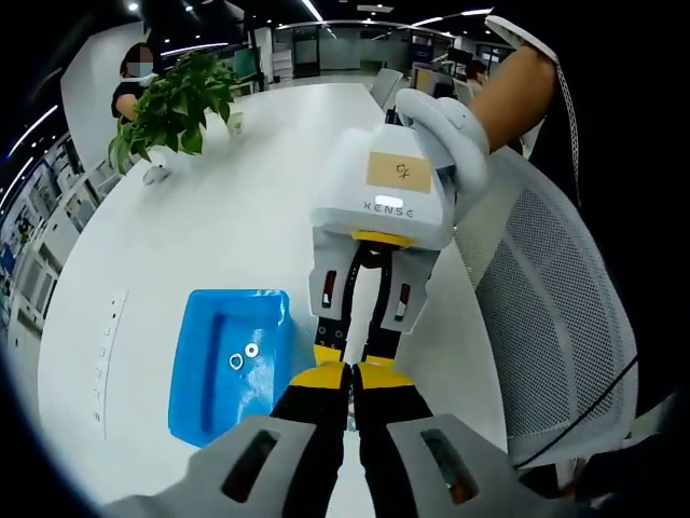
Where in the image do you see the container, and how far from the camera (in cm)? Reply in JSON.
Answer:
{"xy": [206, 400], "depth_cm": 18.0}

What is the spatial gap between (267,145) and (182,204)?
0.937 feet

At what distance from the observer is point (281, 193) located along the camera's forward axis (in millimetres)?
400

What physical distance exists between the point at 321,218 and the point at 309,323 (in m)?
0.184

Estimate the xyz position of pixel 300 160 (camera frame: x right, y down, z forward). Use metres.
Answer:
(-0.114, -0.228, 0.479)

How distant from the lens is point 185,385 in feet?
0.531

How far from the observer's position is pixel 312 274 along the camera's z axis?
156mm

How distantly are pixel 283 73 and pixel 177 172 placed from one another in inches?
266.12

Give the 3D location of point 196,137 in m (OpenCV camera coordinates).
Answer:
(-0.360, -0.287, 0.388)

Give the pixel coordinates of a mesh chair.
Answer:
[550, 303]

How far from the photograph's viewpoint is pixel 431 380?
208mm

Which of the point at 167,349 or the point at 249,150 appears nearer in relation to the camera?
the point at 167,349

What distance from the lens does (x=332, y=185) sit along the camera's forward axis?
87mm

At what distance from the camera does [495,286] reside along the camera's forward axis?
29.9 cm

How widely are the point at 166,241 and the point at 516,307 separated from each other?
59.6 cm

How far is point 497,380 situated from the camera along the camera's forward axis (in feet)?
0.650

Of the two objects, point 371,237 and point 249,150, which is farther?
point 249,150

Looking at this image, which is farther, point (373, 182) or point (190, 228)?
point (190, 228)

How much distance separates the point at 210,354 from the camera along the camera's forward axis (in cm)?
21.5
